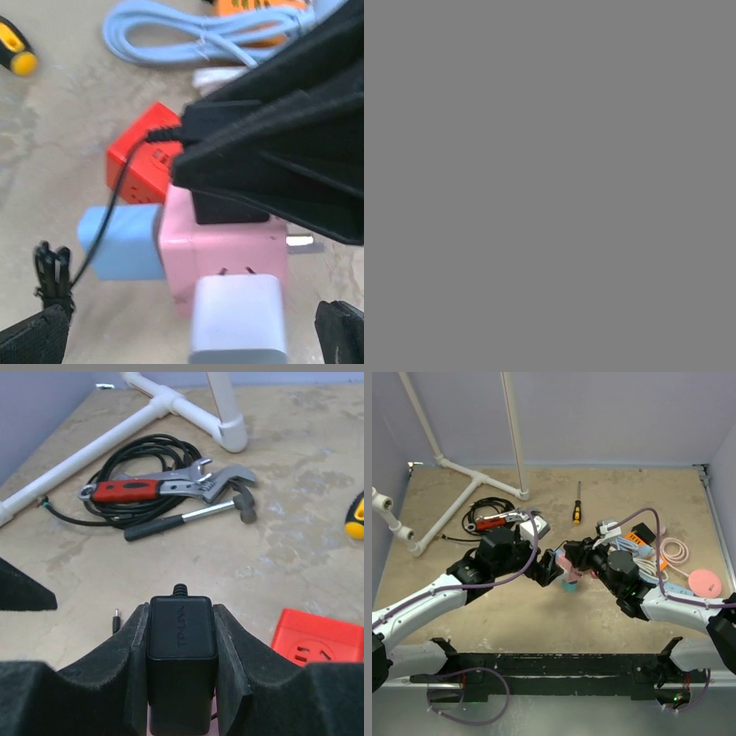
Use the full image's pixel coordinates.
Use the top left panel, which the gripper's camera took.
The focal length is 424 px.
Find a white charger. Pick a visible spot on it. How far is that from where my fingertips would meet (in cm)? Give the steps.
Where the fingertips would meet: at (199, 309), depth ≈ 14.8 cm
White charger: at (238, 330), depth ≈ 17.7 cm
Ahead = object depth - fingertip depth = 17.7 - 14.8 = 2.9 cm
Right of the fingertips ≈ 1.5 cm
Down from the fingertips ≈ 1.3 cm
Distance = √(ahead² + right² + down²) = √(2.9² + 1.5² + 1.3²) = 3.5 cm
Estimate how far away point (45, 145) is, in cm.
33.6
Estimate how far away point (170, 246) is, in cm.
18.8
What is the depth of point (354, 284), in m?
0.367
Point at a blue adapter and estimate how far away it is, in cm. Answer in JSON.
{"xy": [118, 243], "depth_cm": 21.9}
